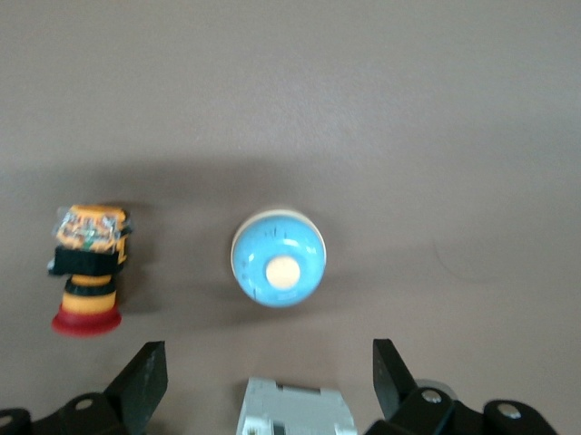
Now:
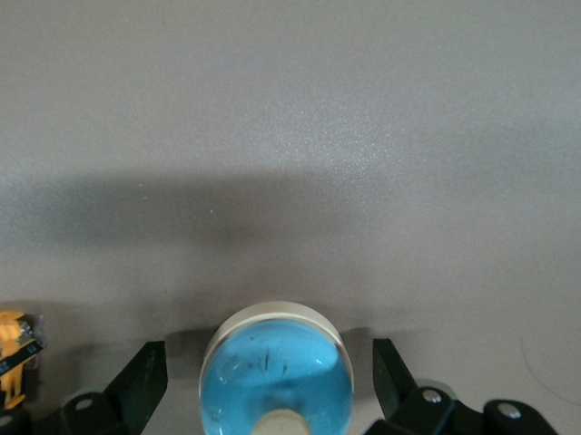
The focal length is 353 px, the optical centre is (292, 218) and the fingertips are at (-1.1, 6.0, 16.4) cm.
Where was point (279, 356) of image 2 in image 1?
[282, 230]
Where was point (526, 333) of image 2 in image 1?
[438, 232]
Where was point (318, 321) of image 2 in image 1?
[304, 218]
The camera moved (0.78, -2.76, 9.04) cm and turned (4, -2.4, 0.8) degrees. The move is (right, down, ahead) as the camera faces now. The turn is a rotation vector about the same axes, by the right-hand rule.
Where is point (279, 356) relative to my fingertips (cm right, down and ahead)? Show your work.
Same point in image 1: (282, 230)
Lens distortion: small
Without the rotation = (282, 230) rotated by (-4, 2.4, -0.8) degrees = (297, 255)
Disparity in y = 255 - 356 = -101 px
Pixels from centre = 255 - 218 = 37 px
Depth = (focal length × move down - pixels from centre × move ahead) / disparity = (353 × (-2.76) - 37 × 9.04) / (-101) = (-974.28 - 334.48) / (-101) = -1308.76 / (-101) = 13.0 cm
Right of the camera = (x - centre x) × depth / focal length = (279 - 292) × 13.0 / 353 = -0.5 cm
Down from the camera = (y - centre y) × depth / focal length = (356 - 218) × 13.0 / 353 = 5.1 cm
Offset = (right, down, depth) - fingertips = (-0.5, 5.1, 13.0) - (-1.1, 6.0, 16.4) = (0.6, -0.9, -3.4) cm
Between the fingers? maybe
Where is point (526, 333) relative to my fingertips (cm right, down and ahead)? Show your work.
Same point in image 1: (438, 232)
Lens distortion: small
Without the rotation = (438, 232) rotated by (-4, 2.4, -0.8) degrees = (457, 255)
Disparity in y = 255 - 333 = -78 px
Pixels from centre = 255 - 218 = 37 px
Depth = (focal length × move down - pixels from centre × move ahead) / disparity = (353 × (-2.76) - 37 × 9.04) / (-78) = (-974.28 - 334.48) / (-78) = -1308.76 / (-78) = 16.8 cm
Right of the camera ≈ 11.3 cm
Down from the camera ≈ 5.5 cm
Offset = (right, down, depth) - fingertips = (11.3, 5.5, 16.8) - (-1.1, 6.0, 16.4) = (12.4, -0.5, 0.4) cm
Between the fingers? no
